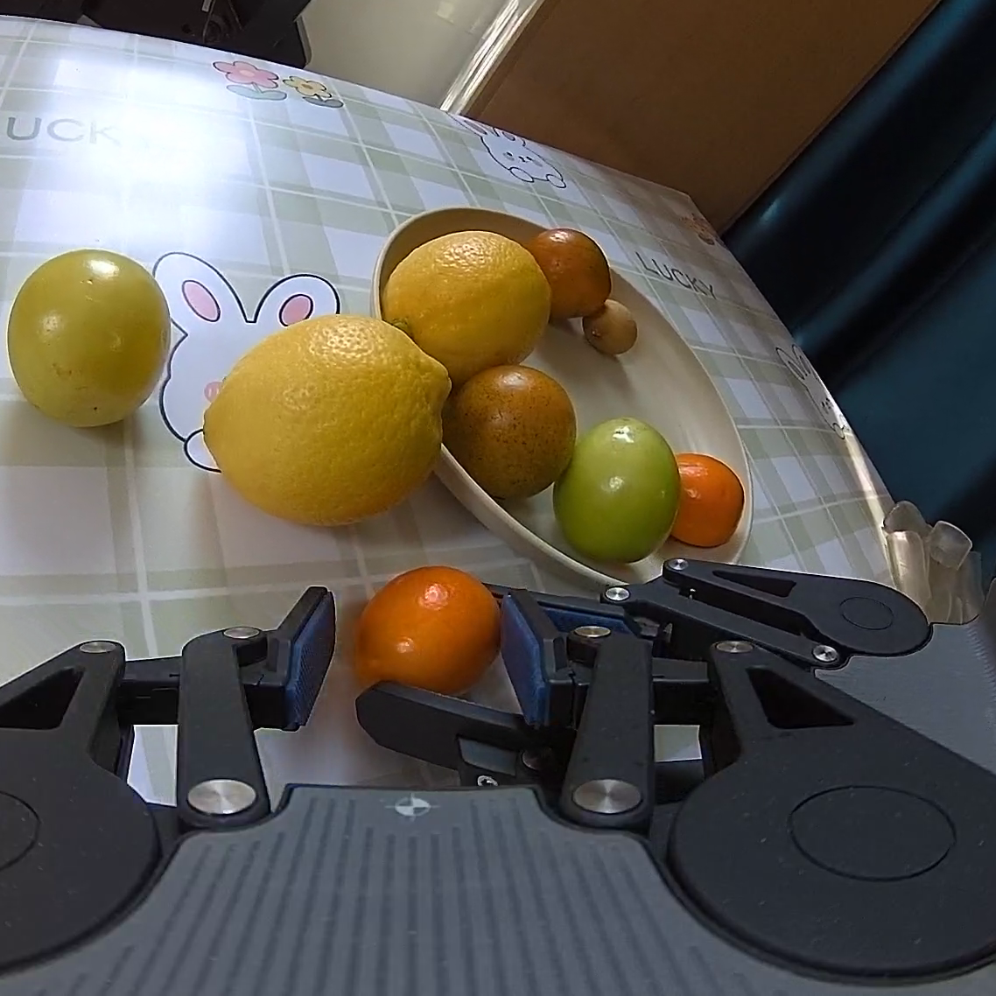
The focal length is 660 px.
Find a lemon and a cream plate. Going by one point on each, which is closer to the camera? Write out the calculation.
Lemon: pixel (322, 424), depth: about 15.1 cm
Cream plate: pixel (657, 382), depth: about 31.9 cm
Comparison: 15.1 < 31.9
Closer: lemon
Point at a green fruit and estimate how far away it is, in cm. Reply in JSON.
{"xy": [619, 487], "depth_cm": 20.2}
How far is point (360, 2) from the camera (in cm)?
101.3
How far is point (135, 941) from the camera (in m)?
0.039
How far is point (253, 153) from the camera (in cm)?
28.3
